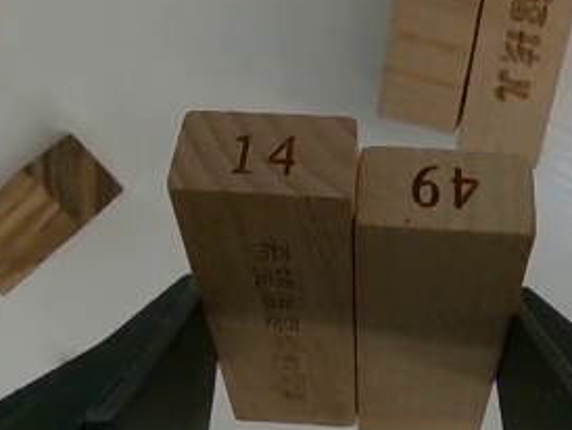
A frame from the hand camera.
the depth move for the tiny cube at (x=63, y=188) to reach the short light-tan wooden block at (x=257, y=180), relative to the camera, is closer
In the photo, the tiny cube at (x=63, y=188) appears, relative to the short light-tan wooden block at (x=257, y=180), more to the left.
